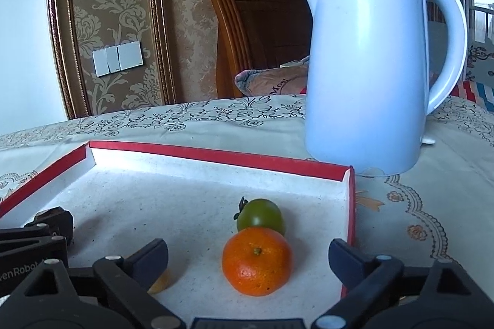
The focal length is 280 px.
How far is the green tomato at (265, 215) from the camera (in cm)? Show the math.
Physical span ≈ 3.4 cm
Opposite edges: (235, 213), (283, 217)
Span in pixels = √((283 − 235)² + (217 − 213)²) = 48 px
Distance from the camera = focal length × physical span / span in pixels = 280 × 3.4 / 48 = 19.8 cm
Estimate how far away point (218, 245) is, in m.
0.207
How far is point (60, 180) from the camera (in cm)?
28.6
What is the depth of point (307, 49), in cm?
135.9
